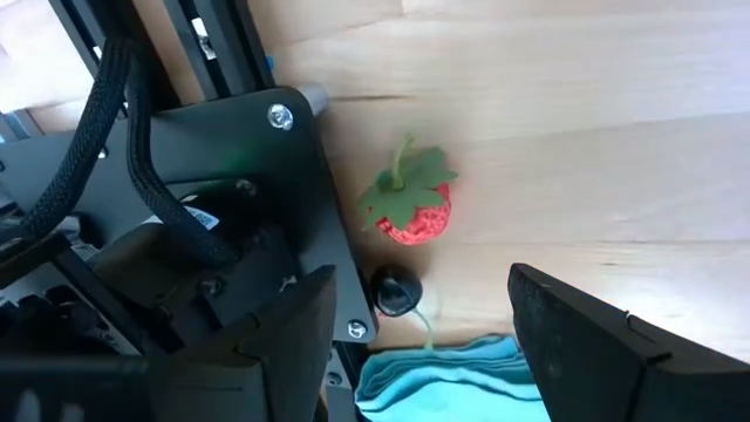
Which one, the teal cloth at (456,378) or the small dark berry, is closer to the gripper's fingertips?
The small dark berry
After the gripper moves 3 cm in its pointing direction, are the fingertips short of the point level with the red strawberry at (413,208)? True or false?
True
